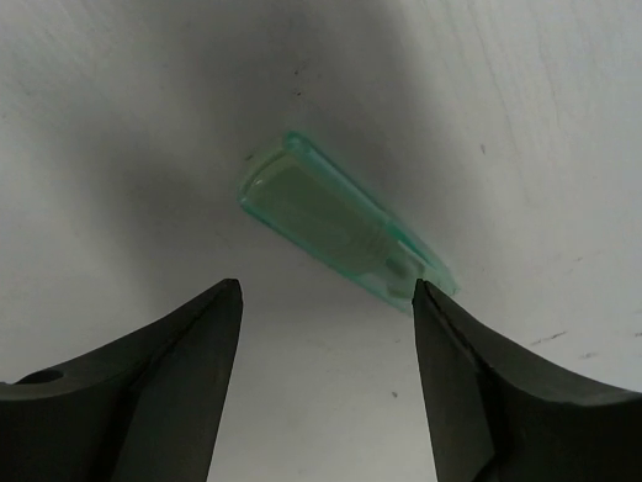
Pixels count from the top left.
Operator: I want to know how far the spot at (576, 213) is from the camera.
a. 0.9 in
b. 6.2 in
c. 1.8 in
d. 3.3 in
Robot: b
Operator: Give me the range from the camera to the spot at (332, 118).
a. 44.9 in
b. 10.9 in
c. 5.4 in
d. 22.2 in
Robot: c
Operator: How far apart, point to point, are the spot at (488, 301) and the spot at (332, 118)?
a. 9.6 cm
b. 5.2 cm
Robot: a
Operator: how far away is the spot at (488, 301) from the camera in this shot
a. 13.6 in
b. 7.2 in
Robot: b
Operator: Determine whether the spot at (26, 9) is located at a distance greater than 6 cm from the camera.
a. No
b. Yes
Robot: b
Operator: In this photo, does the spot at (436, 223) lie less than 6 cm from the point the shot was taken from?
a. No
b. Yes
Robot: a
